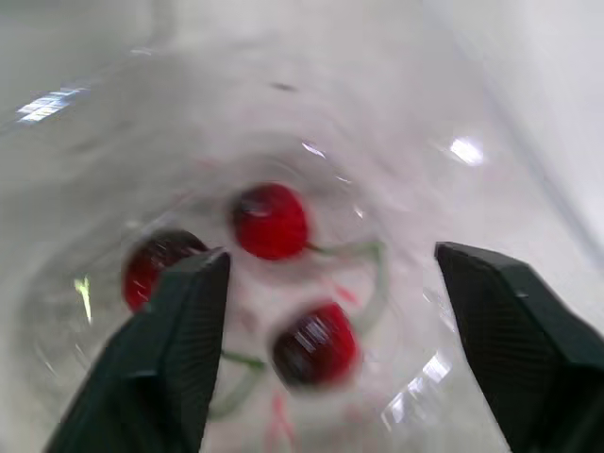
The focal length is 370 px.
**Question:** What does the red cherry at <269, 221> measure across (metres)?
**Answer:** 0.027 metres.

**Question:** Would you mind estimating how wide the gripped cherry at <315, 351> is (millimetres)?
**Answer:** 30 millimetres.

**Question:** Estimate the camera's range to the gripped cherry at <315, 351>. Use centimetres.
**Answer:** 12.2 centimetres.

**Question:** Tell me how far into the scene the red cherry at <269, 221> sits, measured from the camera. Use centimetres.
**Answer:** 13.3 centimetres.

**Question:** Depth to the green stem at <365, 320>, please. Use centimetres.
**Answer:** 14.6 centimetres.

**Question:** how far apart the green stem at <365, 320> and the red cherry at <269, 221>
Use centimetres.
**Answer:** 5.5 centimetres.

